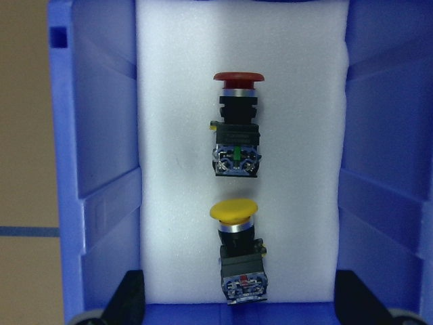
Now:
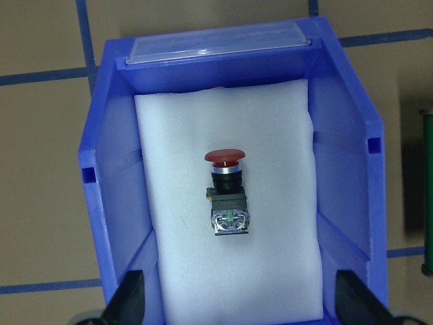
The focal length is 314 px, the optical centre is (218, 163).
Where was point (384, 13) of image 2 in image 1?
out of view
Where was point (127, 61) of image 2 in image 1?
out of view
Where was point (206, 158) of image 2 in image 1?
[215, 78]
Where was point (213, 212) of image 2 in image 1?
[216, 145]
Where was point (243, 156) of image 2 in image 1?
[262, 79]
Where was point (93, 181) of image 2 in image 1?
[64, 46]
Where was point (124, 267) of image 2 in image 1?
[93, 186]
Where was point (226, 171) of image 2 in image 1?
[239, 94]
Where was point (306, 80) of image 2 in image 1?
[347, 2]
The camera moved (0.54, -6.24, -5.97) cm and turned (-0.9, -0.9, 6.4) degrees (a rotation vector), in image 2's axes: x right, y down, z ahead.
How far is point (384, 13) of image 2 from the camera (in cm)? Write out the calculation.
Match in image 1: out of view, so can't triangulate
Estimated depth ≈ 32.6 cm
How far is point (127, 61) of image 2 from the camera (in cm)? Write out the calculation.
Match in image 1: out of view, so can't triangulate
Estimated depth ≈ 26.7 cm
